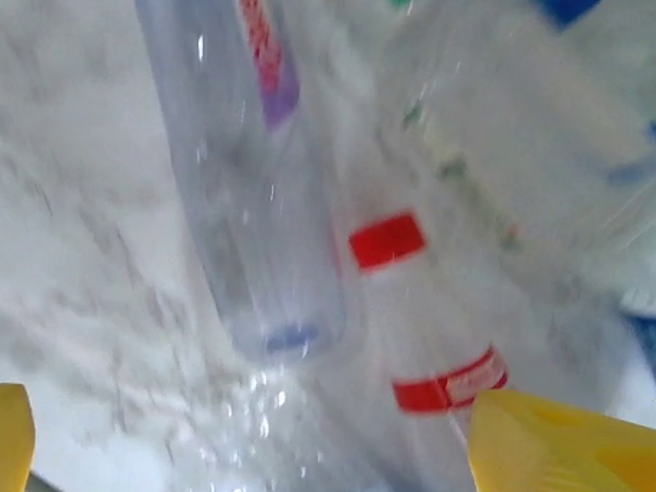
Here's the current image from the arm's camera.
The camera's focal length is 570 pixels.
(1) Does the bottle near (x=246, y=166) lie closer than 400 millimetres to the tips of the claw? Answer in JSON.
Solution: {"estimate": true}
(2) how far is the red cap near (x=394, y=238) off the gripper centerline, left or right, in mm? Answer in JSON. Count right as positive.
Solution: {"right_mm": 57}
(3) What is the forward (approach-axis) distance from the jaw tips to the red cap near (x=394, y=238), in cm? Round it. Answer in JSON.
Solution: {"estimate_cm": 13}
